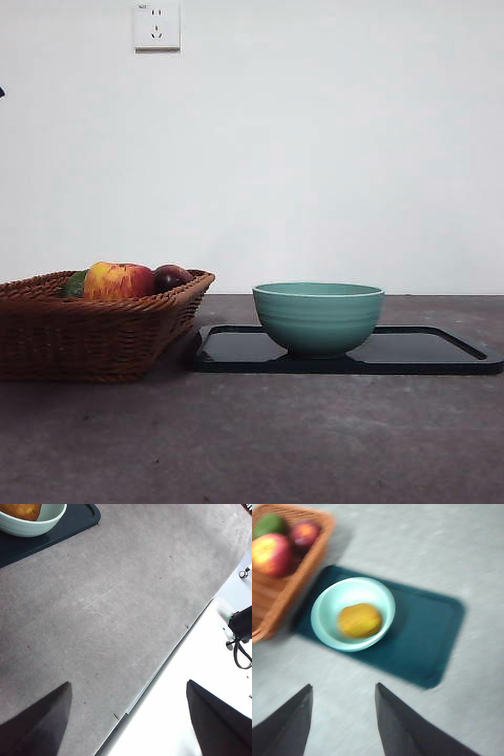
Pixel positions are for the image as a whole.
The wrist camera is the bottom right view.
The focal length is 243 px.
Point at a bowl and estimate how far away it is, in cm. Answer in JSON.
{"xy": [349, 592], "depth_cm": 40.9}
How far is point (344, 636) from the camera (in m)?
0.390
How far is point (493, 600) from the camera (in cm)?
38.8
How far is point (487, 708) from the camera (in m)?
0.327
